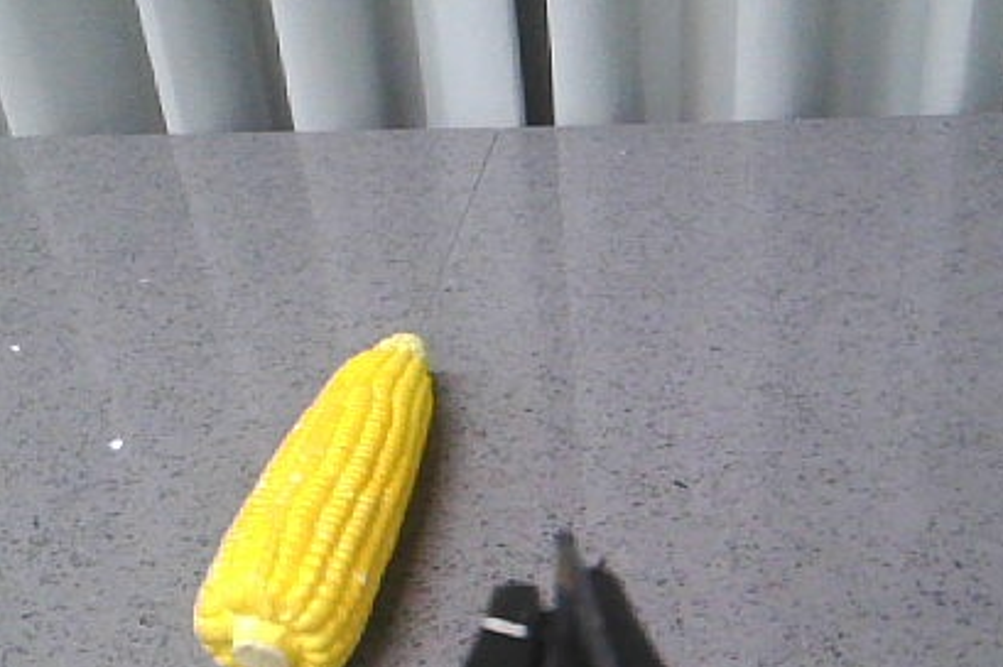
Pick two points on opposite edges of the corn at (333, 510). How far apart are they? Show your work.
Physical size ≈ 4.8 cm
Endpoints: (261, 476), (394, 539)
Size in pixels = √((394 − 261)² + (539 − 476)²) = 147 px
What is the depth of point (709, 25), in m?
0.737
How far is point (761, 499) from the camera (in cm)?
43.9
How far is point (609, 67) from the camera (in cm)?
75.4
